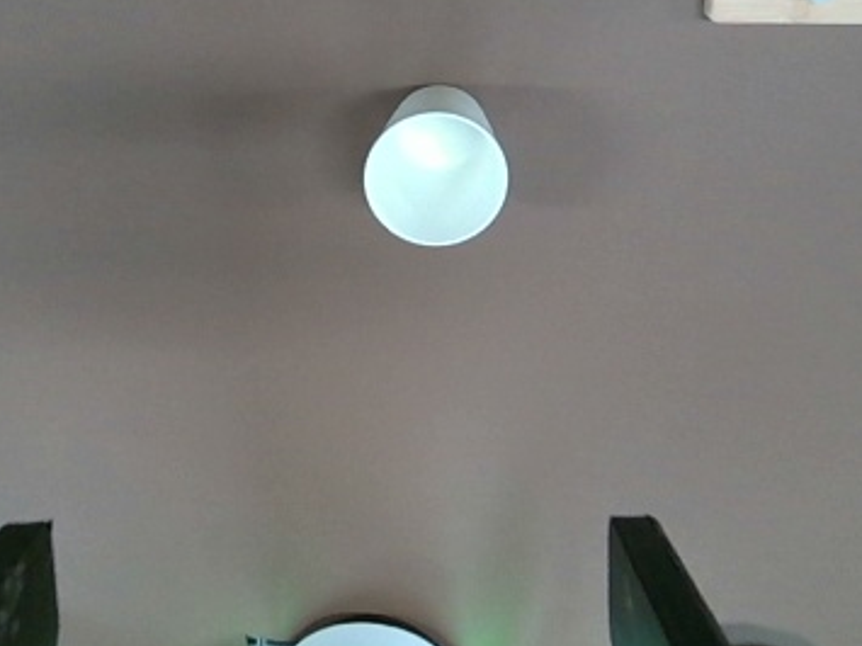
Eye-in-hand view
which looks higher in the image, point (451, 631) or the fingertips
The fingertips
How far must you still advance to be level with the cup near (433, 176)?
35.3 cm
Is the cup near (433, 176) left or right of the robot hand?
Right
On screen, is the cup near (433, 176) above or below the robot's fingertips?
Above
